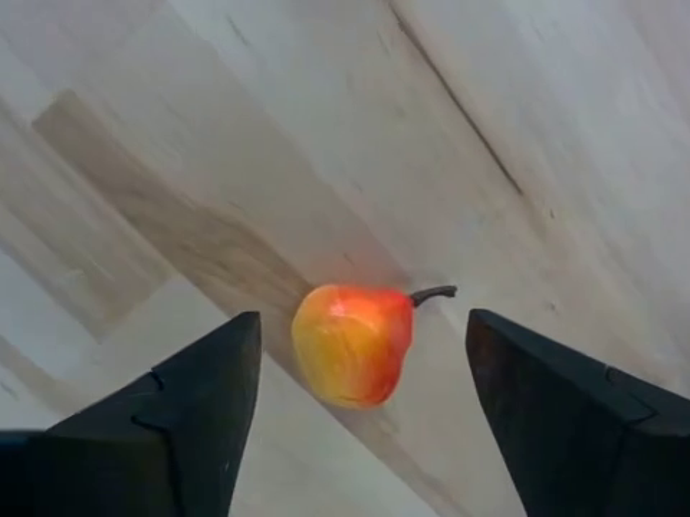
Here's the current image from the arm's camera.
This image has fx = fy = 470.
Question: the red-yellow pear-like fruit at <354, 320> relative to the jaws, all three axes please
I need it in inches.
Answer: Left by 0.2 inches, then up by 0.2 inches, then back by 0.1 inches

